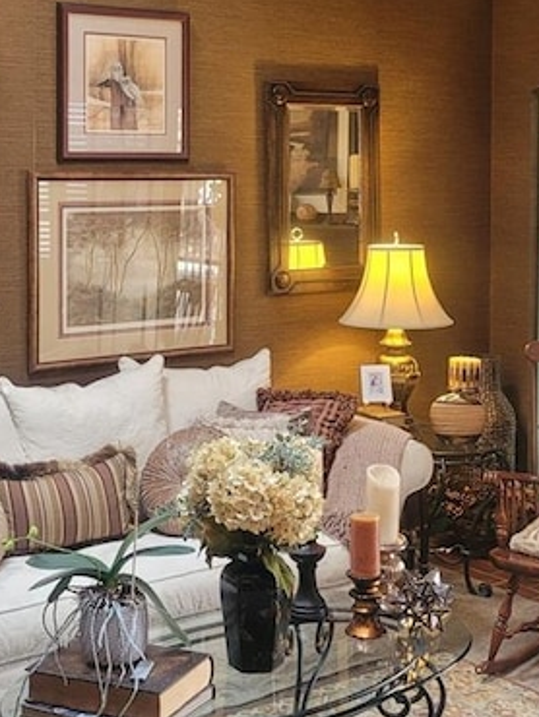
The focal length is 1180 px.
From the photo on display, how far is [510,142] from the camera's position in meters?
5.34

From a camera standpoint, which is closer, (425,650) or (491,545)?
(425,650)

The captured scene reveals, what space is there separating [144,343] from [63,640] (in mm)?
1846

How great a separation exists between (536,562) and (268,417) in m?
1.04

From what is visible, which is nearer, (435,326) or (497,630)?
(497,630)

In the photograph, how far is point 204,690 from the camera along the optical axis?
104 inches

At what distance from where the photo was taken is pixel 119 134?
14.2 feet

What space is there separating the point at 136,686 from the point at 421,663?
27.8 inches

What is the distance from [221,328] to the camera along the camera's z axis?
4700 mm

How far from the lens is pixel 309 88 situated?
481 cm

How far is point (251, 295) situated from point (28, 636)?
1855mm

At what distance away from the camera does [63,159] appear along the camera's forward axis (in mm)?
4239

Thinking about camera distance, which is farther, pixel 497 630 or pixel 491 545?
pixel 491 545

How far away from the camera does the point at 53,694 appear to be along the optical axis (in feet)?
8.48

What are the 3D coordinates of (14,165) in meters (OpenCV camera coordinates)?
(-0.90, -0.68, 4.13)

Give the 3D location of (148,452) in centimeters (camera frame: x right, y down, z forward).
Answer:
(-42, 32, 422)

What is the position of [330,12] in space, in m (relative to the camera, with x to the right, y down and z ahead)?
(0.26, -1.46, 4.83)

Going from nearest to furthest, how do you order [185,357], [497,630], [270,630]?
[270,630], [497,630], [185,357]

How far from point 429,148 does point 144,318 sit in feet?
5.28

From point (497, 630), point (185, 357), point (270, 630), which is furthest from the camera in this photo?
point (185, 357)

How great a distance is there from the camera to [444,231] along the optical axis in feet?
17.5

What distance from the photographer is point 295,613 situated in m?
2.96

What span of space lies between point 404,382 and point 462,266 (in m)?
0.84
